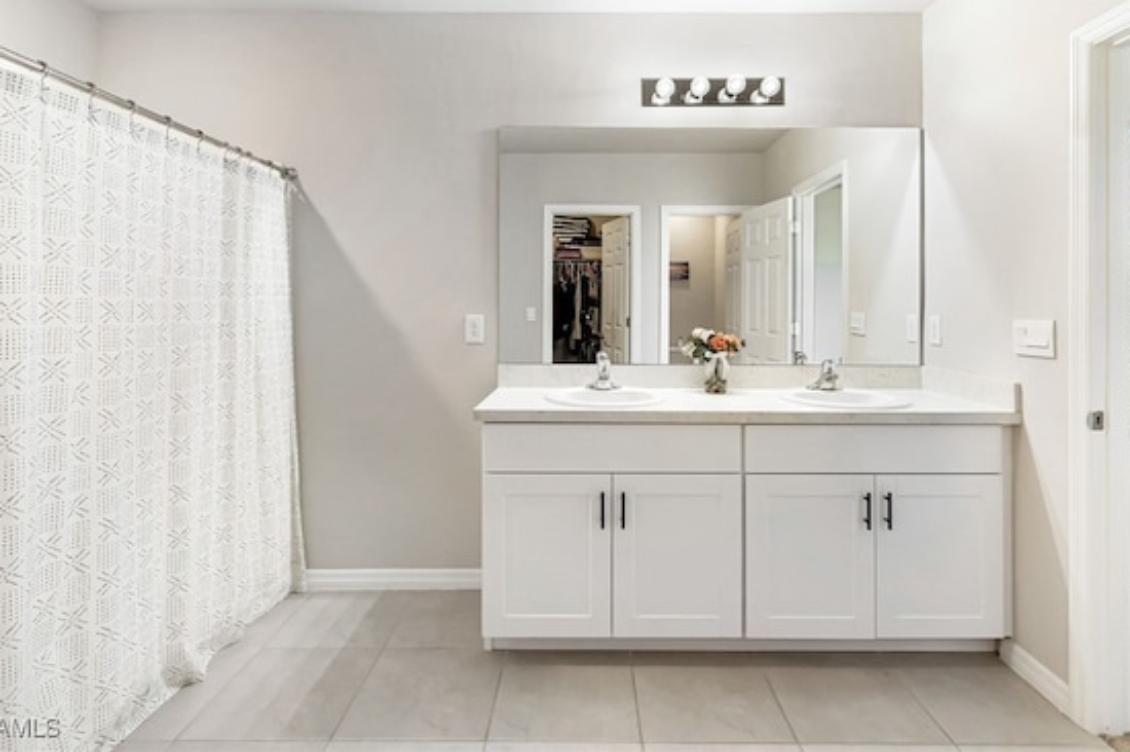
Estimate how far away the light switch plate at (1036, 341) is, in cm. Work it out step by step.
Endpoints: (1012, 339), (1055, 339)
Actual span ≈ 13.3 cm
Apparent span = 1055 - 1012 = 43 px
Focal length ≈ 710 px
Distance from the camera = focal length × actual span / apparent span = 710 × 13.3 / 43 = 219.6 cm
